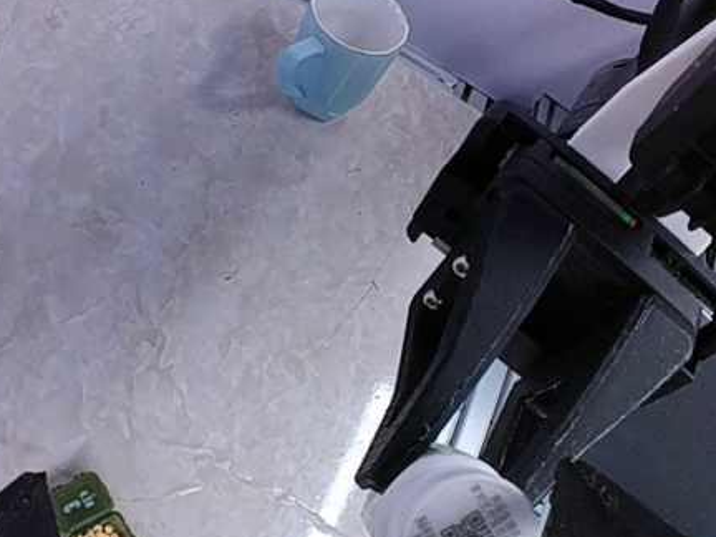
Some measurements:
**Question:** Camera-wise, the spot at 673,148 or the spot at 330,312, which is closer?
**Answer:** The spot at 673,148, I think.

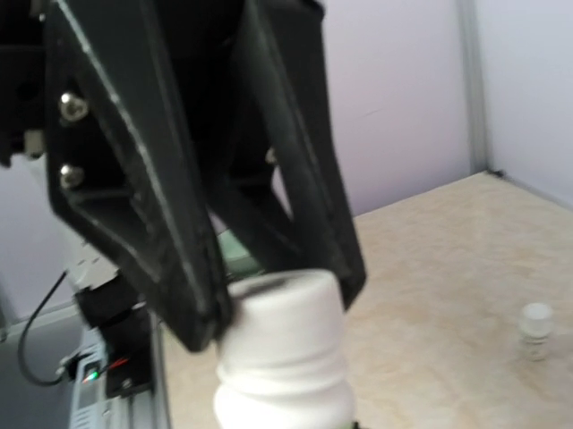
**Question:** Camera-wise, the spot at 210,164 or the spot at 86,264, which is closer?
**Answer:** The spot at 210,164, I think.

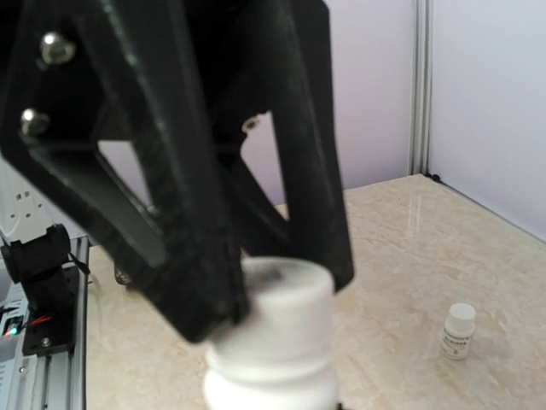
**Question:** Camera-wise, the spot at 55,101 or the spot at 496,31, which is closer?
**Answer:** The spot at 55,101, I think.

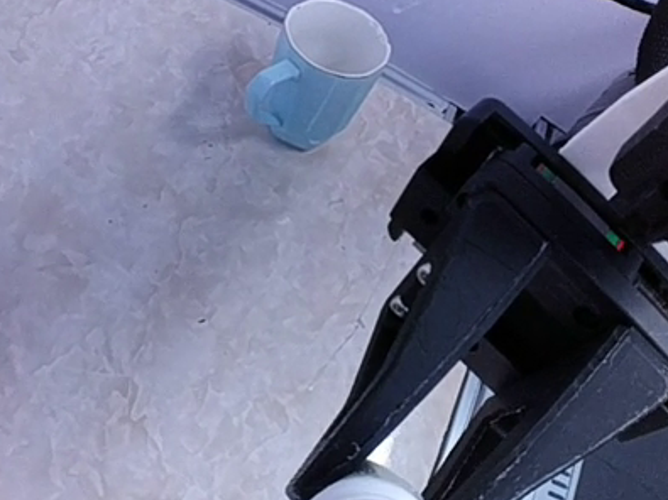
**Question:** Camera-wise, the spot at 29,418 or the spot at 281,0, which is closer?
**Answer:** The spot at 29,418, I think.

